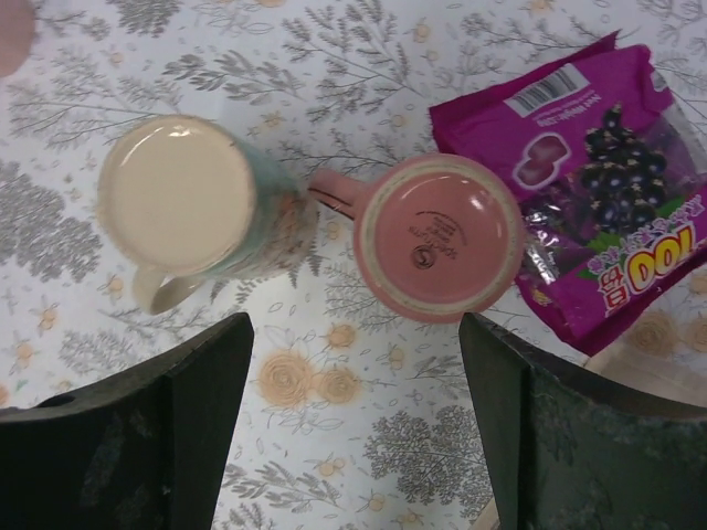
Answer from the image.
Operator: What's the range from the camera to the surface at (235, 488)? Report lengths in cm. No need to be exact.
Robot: 34 cm
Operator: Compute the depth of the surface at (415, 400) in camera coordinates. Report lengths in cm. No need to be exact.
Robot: 33 cm
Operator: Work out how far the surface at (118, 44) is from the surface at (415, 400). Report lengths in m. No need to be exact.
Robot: 0.36 m
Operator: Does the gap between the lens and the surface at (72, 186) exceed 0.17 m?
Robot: yes
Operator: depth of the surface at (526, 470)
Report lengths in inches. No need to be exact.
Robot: 4 in
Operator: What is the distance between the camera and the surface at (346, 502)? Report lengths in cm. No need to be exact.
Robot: 34 cm
